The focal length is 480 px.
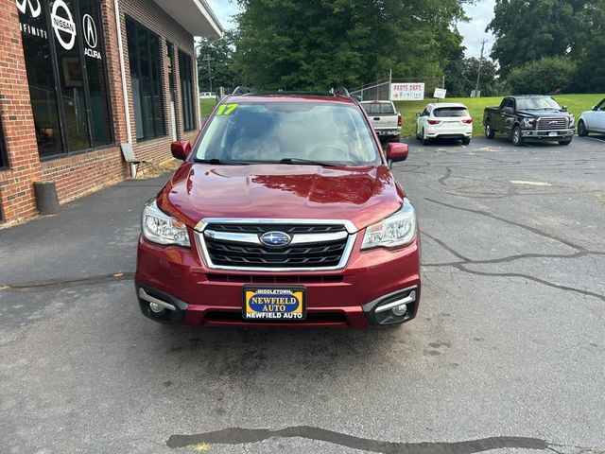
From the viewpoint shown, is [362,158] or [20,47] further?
[20,47]

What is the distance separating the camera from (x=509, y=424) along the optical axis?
270 cm

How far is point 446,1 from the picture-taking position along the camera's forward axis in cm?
2748

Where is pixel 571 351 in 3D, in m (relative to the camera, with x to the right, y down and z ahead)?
(1.94, 0.90, 3.49)

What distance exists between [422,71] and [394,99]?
4783 mm

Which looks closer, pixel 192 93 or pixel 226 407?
pixel 226 407

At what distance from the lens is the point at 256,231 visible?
9.63ft

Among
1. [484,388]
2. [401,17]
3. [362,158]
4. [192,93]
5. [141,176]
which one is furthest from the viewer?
[401,17]

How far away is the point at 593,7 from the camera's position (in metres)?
70.4

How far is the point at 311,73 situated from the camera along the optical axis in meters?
27.5

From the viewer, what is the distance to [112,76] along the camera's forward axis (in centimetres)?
1073

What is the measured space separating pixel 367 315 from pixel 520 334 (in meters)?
1.52

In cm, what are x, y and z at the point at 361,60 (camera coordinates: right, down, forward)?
(340, -961, 2791)

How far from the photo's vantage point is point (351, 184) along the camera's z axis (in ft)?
11.5

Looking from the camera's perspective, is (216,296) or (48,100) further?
(48,100)

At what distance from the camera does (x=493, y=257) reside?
18.3 feet

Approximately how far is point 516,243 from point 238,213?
4447 mm

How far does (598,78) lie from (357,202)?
187ft

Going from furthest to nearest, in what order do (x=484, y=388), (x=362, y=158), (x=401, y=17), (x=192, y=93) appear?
(x=401, y=17) → (x=192, y=93) → (x=362, y=158) → (x=484, y=388)

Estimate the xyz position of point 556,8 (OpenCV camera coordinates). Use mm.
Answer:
(37556, -32381, 71688)

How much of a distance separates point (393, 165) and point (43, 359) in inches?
464

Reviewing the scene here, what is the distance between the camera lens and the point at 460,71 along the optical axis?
7731 centimetres

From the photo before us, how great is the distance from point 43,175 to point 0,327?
459 cm
